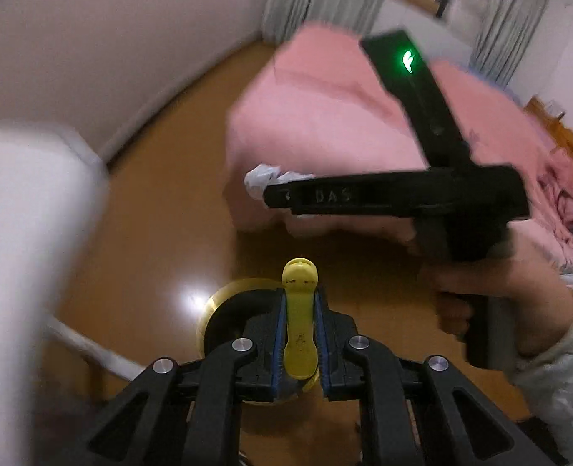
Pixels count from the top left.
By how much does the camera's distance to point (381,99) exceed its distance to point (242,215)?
Point (381,99) sits 224 millimetres further back.
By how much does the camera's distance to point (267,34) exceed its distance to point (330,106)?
Point (267,34) sits 1459 millimetres further back.
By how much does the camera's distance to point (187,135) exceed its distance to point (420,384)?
Point (187,135) sits 920 millimetres further back.
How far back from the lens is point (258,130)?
Around 435 millimetres.
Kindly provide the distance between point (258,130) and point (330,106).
approx 249 millimetres
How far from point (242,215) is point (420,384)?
About 472 millimetres, straight-line.
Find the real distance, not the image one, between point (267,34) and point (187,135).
They're about 1941 millimetres apart.
